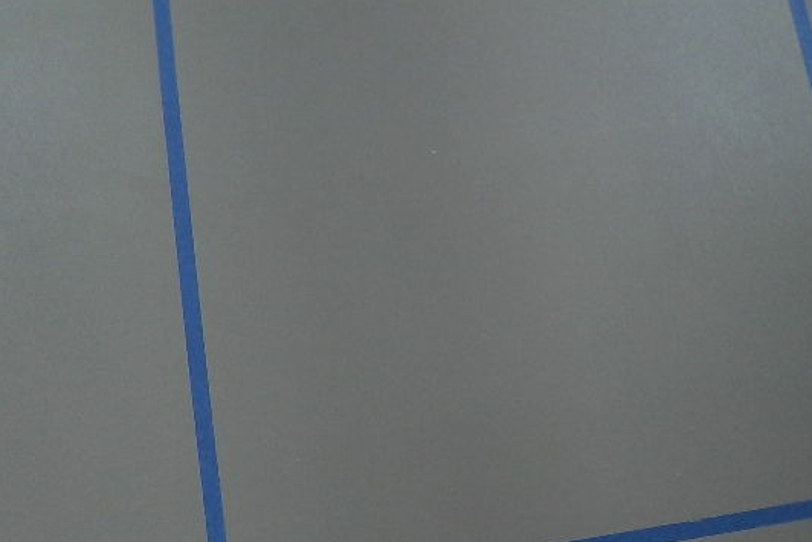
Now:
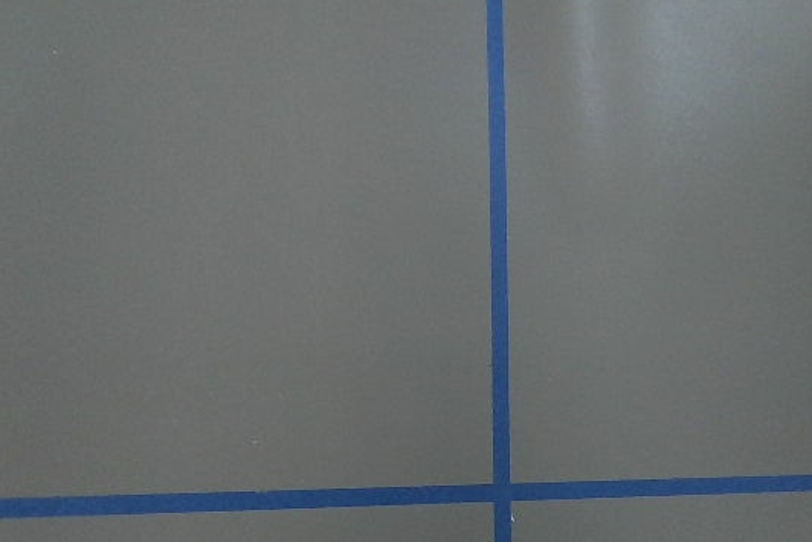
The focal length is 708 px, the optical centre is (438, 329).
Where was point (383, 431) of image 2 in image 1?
[792, 447]
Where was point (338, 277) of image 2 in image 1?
[718, 308]
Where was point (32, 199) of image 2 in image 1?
[440, 285]
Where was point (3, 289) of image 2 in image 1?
[432, 370]
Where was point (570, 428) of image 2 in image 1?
out of view
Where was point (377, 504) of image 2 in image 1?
[802, 518]
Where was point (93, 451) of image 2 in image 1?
[538, 504]
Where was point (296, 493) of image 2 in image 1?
[725, 518]
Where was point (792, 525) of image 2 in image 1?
out of view
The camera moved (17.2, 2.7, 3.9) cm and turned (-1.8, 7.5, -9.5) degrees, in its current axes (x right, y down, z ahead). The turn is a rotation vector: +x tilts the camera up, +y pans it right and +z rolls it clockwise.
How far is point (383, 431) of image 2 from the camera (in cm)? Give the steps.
In image 1: (792, 447)
Lens distortion: small
With the camera's turn undone = (792, 447) rotated by (1.8, -7.5, 9.5) degrees = (661, 465)
Parallax in x = 661 - 383 = 278 px
Pixels from centre = 661 - 438 = 223 px
Depth = (focal length * move right - pixels from centre * move ahead) / parallax = (708 * 17.2 - 223 * 3.9) / 278 = (12177.6 - 869.7) / 278 = 11307.9 / 278 = 40.7 cm
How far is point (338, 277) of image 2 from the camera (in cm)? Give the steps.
In image 1: (718, 308)
Lens distortion: small
With the camera's turn undone = (718, 308) rotated by (1.8, -7.5, 9.5) degrees = (617, 324)
Parallax in x = 617 - 338 = 279 px
Pixels from centre = 617 - 438 = 179 px
Depth = (focal length * move right - pixels from centre * move ahead) / parallax = (708 * 17.2 - 179 * 3.9) / 279 = (12177.6 - 698.1) / 279 = 11479.5 / 279 = 41.1 cm
